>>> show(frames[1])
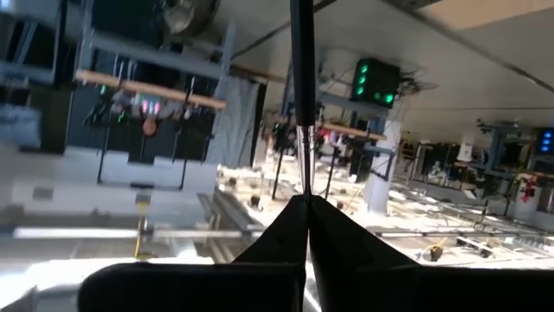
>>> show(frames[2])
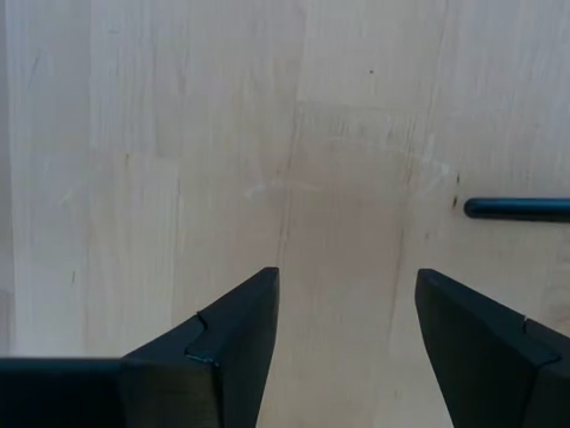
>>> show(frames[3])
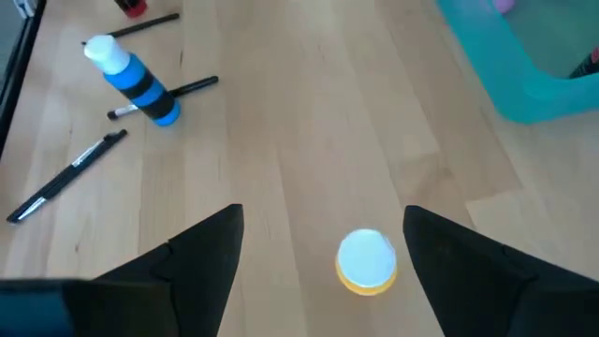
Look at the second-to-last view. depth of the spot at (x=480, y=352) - 0.07m.
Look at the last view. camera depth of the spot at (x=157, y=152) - 0.32m.
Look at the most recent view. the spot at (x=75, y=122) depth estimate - 0.36m.
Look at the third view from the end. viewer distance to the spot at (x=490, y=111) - 4.17m.
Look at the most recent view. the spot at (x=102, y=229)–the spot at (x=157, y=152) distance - 0.09m.
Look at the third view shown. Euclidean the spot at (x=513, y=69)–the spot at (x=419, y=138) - 0.08m.
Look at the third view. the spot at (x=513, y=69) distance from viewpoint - 0.23m.
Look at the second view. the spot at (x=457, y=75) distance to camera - 0.12m.
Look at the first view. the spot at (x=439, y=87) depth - 3.53m.
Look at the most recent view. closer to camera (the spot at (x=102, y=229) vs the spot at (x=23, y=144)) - The spot at (x=102, y=229).
